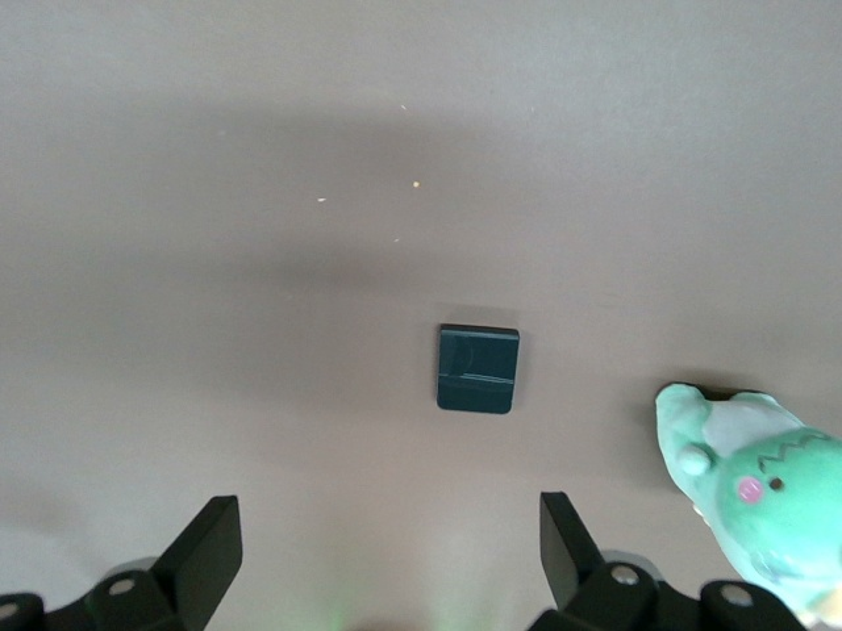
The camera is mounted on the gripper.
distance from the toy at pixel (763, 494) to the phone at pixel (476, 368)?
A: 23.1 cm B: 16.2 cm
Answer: A: 23.1 cm
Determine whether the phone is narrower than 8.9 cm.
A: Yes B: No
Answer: A: Yes
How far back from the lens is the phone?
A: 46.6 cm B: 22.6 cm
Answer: A: 46.6 cm
